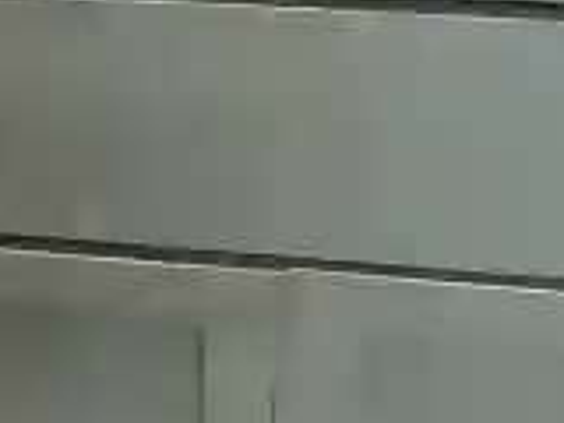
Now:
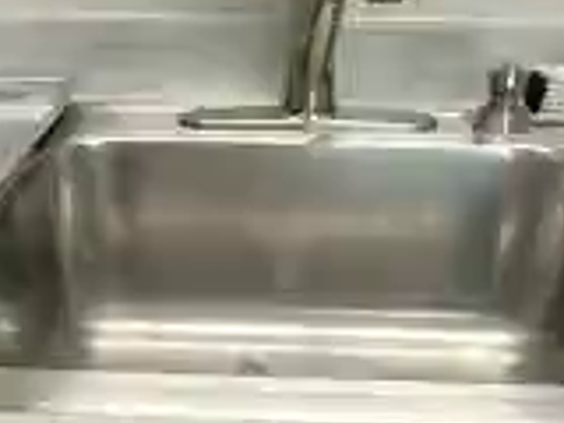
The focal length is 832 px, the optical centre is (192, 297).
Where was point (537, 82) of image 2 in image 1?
out of view
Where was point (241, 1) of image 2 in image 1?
out of view
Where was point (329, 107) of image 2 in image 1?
out of view
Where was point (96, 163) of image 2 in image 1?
out of view
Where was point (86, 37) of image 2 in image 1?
out of view
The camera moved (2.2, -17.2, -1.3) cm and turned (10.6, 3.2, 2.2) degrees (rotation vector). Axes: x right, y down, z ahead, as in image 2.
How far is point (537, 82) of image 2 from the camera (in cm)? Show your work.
Match in image 1: out of view, so can't triangulate
Depth ≈ 78.6 cm
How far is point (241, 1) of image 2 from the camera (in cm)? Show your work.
Match in image 1: out of view, so can't triangulate
Depth ≈ 85.7 cm
